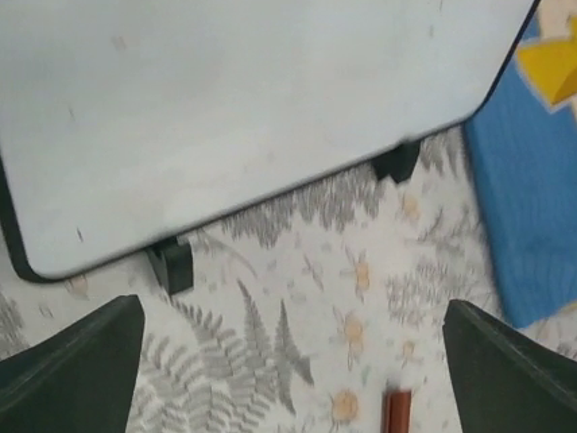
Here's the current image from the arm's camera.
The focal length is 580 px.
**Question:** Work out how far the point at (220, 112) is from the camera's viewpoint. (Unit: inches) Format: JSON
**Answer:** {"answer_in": 9.2}

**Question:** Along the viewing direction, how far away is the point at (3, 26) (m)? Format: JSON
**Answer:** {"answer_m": 0.160}

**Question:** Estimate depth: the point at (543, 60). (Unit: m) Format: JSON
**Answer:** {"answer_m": 0.473}

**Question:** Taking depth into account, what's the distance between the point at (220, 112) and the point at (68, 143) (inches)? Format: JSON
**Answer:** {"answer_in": 2.4}

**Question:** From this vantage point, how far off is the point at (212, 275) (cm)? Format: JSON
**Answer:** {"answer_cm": 30.3}

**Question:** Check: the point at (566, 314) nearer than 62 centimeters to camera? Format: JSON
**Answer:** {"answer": true}

